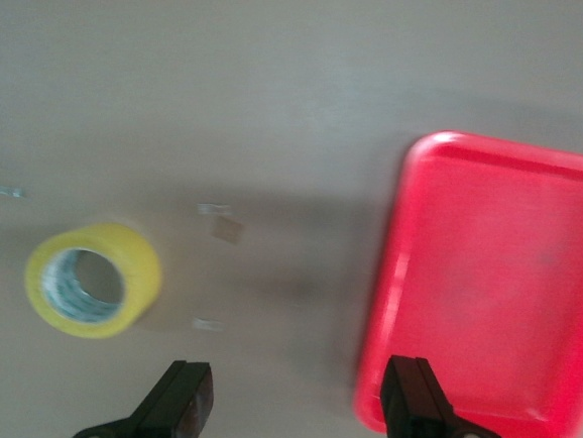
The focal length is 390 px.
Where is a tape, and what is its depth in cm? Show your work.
Position in the image: (136, 287)
Edge pixels: (77, 229), (112, 335)
Apparent size = √((112 - 77)² + (335 - 229)²) = 112 px
True size ≈ 10.8 cm
Depth = focal length · true size / apparent size = 390 · 10.8 / 112 = 37.6 cm
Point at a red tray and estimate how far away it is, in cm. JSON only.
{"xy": [525, 294], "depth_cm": 42.9}
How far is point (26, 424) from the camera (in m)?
0.460
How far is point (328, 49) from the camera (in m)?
0.366
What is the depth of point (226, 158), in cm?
38.9
